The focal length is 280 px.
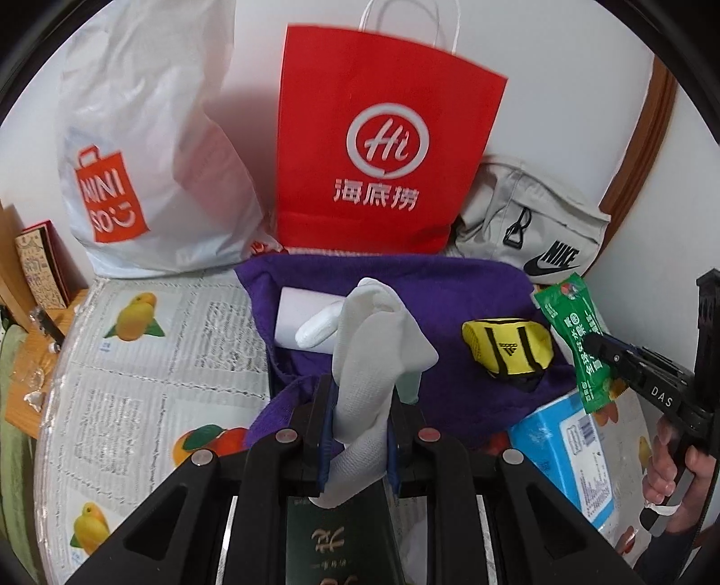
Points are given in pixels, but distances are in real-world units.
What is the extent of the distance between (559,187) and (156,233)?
525 millimetres

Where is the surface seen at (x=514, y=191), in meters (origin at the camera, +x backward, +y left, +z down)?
(-0.310, -0.219, -0.167)

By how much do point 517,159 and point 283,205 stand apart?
31.3 cm

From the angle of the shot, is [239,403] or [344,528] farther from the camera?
[239,403]

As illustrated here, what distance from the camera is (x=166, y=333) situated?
9.29 inches

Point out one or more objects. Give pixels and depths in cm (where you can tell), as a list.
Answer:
- white plastic bag (149, 171): 15.4 cm
- wooden stand (21, 389)
- purple towel (450, 288): 34.3 cm
- white sock (374, 342): 10.3 cm

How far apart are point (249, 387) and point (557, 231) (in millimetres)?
458

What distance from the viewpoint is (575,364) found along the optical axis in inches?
7.39

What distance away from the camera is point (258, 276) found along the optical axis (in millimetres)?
259

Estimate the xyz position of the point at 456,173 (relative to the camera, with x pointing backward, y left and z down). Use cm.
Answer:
(-27.5, -11.7, -16.0)

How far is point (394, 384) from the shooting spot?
0.335ft

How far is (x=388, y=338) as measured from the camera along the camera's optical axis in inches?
4.13

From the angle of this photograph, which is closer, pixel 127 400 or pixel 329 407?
pixel 329 407

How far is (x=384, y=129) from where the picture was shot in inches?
9.13

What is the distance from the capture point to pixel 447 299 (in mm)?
330

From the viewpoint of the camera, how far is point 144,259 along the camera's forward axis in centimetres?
23.0

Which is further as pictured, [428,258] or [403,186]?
[428,258]

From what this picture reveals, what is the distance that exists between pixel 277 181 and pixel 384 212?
0.13m
